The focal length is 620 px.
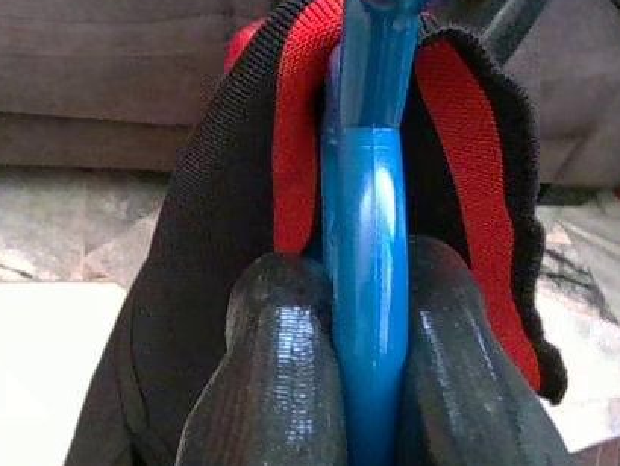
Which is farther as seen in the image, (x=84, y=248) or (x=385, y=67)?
(x=84, y=248)

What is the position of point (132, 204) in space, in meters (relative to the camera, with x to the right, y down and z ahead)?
(-0.310, -0.050, 1.067)

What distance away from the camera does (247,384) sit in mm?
62

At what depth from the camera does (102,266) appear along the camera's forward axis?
3.182ft

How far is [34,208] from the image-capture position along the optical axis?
39.96 inches

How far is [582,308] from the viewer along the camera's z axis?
3.993 feet

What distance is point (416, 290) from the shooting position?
7.8 centimetres

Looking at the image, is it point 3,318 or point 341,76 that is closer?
point 341,76

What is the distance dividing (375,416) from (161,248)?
6.7 centimetres

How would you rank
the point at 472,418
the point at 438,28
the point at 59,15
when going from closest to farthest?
the point at 472,418
the point at 438,28
the point at 59,15

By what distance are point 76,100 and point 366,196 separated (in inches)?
35.59

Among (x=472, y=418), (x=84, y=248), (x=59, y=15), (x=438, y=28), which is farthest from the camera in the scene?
(x=84, y=248)

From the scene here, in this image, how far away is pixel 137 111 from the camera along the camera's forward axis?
3.036 feet

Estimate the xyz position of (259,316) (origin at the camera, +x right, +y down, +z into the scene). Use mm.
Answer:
(-6, 10, 74)

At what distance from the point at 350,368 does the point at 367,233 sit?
16mm

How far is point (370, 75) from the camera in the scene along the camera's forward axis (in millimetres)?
69

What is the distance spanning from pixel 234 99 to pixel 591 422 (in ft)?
3.657

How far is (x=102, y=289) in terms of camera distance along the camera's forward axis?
945mm

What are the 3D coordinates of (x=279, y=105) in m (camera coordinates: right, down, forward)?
(-0.005, -0.019, 0.093)

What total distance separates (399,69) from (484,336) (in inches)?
1.27

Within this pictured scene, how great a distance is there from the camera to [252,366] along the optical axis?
0.065m
